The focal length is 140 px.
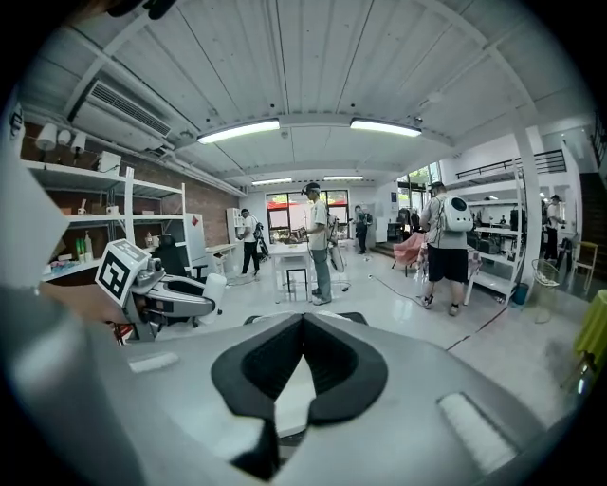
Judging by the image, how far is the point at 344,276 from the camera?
289.7 cm

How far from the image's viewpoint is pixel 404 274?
2.59m

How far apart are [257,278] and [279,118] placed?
3028 mm

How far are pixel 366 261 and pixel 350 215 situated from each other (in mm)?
1750

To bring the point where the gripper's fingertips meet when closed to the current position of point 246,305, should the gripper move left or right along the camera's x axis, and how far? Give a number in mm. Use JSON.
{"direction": "left", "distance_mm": 875}

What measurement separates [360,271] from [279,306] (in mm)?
1987

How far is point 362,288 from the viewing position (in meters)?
2.32

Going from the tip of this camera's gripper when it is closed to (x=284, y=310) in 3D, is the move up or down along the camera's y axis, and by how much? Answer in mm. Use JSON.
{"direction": "down", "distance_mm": 890}

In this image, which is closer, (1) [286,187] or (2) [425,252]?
(2) [425,252]

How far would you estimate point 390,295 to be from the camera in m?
1.95

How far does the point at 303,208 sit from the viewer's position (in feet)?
14.80

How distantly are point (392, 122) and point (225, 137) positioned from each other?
231.1cm

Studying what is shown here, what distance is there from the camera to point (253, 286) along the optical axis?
2.67 m

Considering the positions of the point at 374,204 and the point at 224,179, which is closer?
the point at 224,179

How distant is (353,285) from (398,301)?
2.794 ft

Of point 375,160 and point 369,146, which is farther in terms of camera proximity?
point 375,160

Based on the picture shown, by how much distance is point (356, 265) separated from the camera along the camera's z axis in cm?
355.1

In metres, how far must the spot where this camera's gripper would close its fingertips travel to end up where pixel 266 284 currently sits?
2.85

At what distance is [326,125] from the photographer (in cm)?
176.3

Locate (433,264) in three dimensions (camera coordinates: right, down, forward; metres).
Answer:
(1.490, 0.253, 1.308)

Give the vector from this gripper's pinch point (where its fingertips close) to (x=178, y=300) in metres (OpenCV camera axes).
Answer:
(-0.165, 0.027, 0.045)

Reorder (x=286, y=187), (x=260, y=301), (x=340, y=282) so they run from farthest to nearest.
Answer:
(x=286, y=187) → (x=340, y=282) → (x=260, y=301)

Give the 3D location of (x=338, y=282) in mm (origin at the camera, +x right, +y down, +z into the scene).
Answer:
(651, 771, 2666)

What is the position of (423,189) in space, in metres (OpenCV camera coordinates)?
(4.549, -2.027, 4.361)

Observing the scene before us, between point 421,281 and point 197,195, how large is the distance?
5.12m

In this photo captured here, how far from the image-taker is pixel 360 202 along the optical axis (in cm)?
472.4

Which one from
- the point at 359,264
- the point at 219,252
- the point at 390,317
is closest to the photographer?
the point at 390,317
